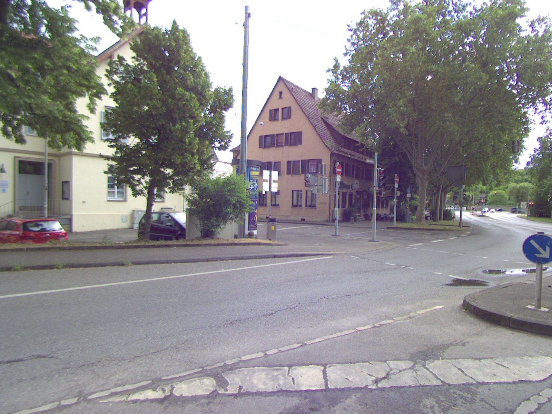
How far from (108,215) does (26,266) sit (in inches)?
626

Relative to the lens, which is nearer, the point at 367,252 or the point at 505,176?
the point at 367,252

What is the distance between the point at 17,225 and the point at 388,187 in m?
32.6

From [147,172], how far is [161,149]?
2.06 meters

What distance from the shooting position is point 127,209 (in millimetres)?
23393

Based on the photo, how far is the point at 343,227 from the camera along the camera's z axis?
2408 centimetres

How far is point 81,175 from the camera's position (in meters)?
21.3

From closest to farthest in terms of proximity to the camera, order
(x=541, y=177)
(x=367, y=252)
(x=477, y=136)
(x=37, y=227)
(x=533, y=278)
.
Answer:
1. (x=533, y=278)
2. (x=367, y=252)
3. (x=37, y=227)
4. (x=477, y=136)
5. (x=541, y=177)

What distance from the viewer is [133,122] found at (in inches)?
449

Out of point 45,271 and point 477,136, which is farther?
point 477,136

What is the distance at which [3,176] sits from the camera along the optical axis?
20684 millimetres

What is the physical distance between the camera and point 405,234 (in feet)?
64.2

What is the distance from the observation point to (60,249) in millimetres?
9212

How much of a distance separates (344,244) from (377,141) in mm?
19040

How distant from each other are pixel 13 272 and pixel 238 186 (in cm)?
741

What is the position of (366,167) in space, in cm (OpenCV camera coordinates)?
(1101, -462, 4061)

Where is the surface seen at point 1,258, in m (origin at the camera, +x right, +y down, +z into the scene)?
(-6.03, 1.10, 7.78)

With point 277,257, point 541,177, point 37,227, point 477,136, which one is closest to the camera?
point 277,257

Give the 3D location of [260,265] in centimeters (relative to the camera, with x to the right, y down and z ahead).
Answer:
(-39, 140, 855)

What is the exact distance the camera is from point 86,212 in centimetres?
2152

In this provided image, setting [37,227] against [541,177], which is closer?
[37,227]

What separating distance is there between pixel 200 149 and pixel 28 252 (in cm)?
526

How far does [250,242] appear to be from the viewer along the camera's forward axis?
39.1 ft
